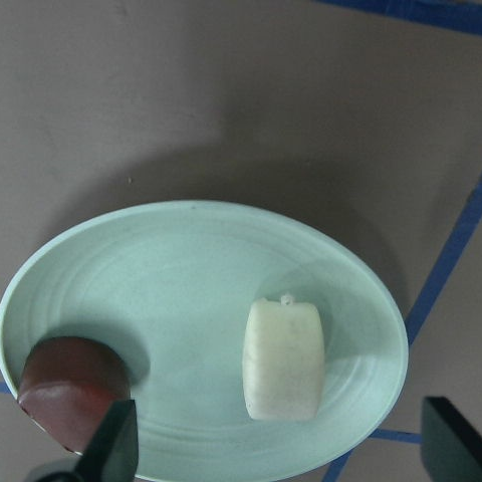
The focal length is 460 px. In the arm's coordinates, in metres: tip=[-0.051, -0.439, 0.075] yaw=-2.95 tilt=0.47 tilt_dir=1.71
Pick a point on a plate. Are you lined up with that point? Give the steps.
Plate: pixel (160, 280)
Spot straight below the gripper: (268, 277)
Error right in the image ≈ -0.052 m
Error up in the image ≈ -0.002 m
Image right, in the arm's axes = (cos(yaw), sin(yaw)) = (cos(-2.95), sin(-2.95)) = (-0.982, -0.190)
Image up, in the arm's axes = (-sin(yaw), cos(yaw)) = (0.190, -0.982)
Move = error right × image right + error up × image up = -0.052 × (-0.982, -0.190) + (-0.002) × (0.190, -0.982) = (0.051, 0.012) m
Goal = tip + move = (-0.051, -0.439) + (0.051, 0.012) = (0.000, -0.427) m
Distance to move = √(0.051² + 0.012²) = 0.052 m
Lined up (within 0.02 m)? 0.052 ≥ 0.02, so no
